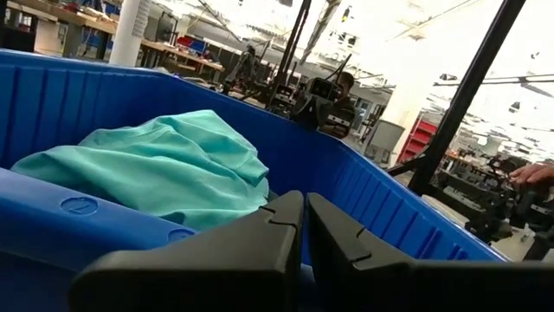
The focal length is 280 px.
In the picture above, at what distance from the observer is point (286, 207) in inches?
3.45

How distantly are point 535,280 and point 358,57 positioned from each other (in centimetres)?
510.6

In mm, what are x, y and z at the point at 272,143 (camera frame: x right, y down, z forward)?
(-11, -23, 423)

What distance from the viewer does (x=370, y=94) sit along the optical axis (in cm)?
463.9

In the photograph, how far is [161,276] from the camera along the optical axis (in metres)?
0.035

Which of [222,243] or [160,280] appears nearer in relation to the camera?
[160,280]

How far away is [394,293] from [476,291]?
1.1 centimetres

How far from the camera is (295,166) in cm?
42.8

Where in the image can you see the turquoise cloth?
[164, 165]

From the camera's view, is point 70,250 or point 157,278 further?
point 70,250

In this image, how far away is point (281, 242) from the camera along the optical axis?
0.206 feet

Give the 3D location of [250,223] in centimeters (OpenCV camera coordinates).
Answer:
(-0.8, 1.7, 7.3)

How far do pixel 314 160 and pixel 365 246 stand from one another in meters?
0.365

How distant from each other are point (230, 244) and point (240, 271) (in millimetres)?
26

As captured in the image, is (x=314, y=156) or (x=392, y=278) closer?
(x=392, y=278)

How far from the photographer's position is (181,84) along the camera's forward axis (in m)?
0.405

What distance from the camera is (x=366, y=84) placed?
4.662 metres

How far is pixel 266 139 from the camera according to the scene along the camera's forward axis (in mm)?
421
